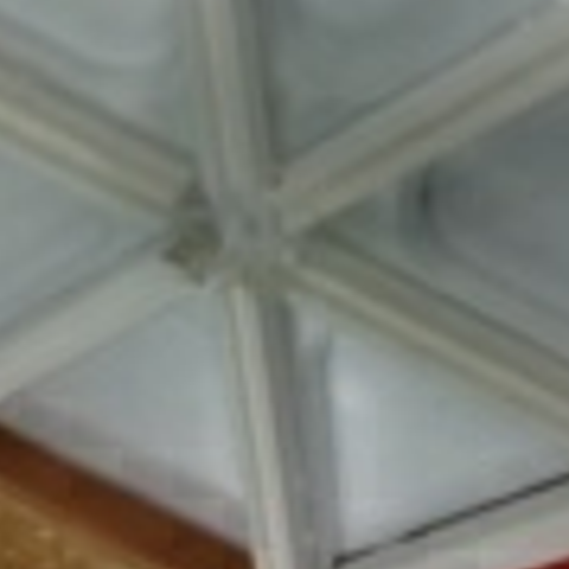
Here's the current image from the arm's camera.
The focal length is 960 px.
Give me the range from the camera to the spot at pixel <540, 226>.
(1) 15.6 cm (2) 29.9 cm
1
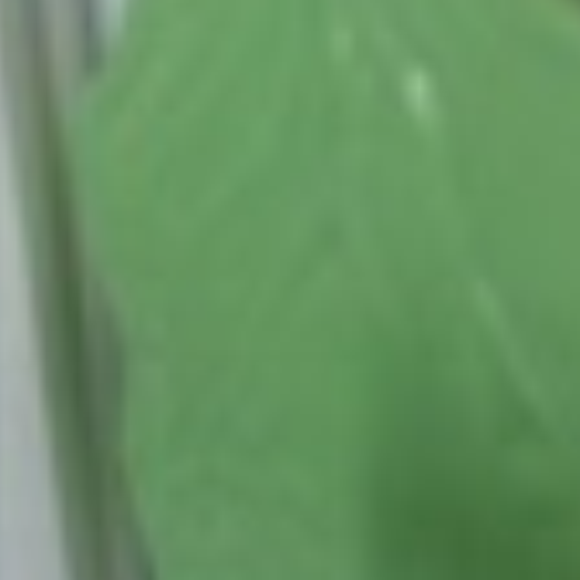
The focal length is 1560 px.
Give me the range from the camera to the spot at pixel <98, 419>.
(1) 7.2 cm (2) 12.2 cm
2
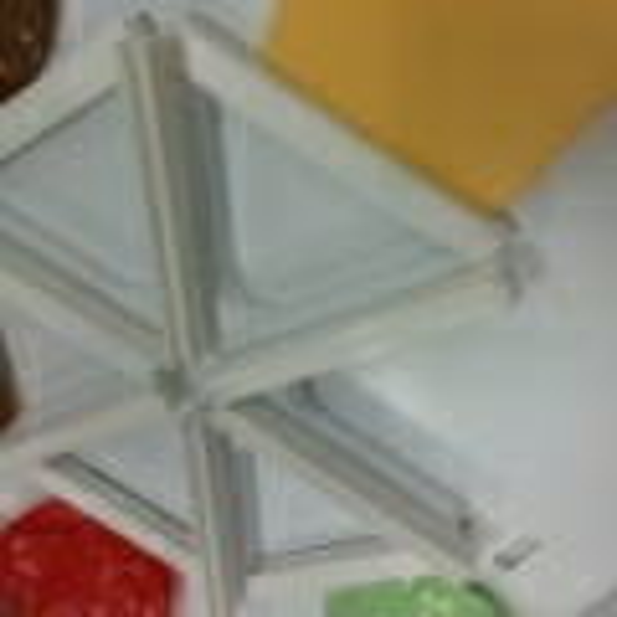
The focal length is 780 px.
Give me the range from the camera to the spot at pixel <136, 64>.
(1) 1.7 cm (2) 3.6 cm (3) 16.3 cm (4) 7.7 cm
3
